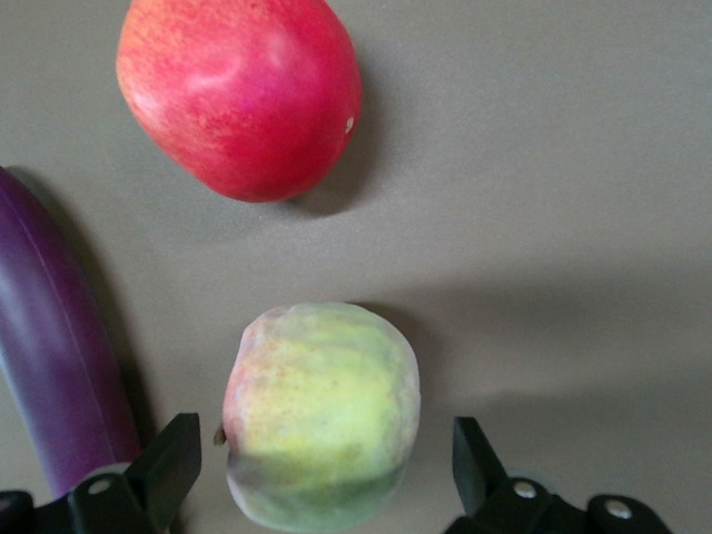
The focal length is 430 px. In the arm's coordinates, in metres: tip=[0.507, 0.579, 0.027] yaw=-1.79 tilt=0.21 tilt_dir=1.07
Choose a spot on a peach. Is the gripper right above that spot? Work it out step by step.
Peach: at (320, 413)
Spot straight below the gripper: (330, 425)
Gap right in the image ≈ 0.007 m, ignoring height (the point only appears left of the landing spot because of the viewpoint)
Gap up in the image ≈ 0.019 m
Image right, in the arm's axes = (cos(yaw), sin(yaw)) = (cos(-1.79), sin(-1.79)) = (-0.217, -0.976)
Image up, in the arm's axes = (-sin(yaw), cos(yaw)) = (0.976, -0.217)
Move = gap right · image right + gap up · image up = 0.007 · (-0.217, -0.976) + 0.019 · (0.976, -0.217) = (0.017, -0.011) m
Goal = tip + move = (0.507, 0.579) + (0.017, -0.011) = (0.524, 0.568) m
Length of the move = √(0.017² + (-0.011)²) = 0.02025 m
Lined up (within 0.02 m)? 0.02025 ≥ 0.02, so no
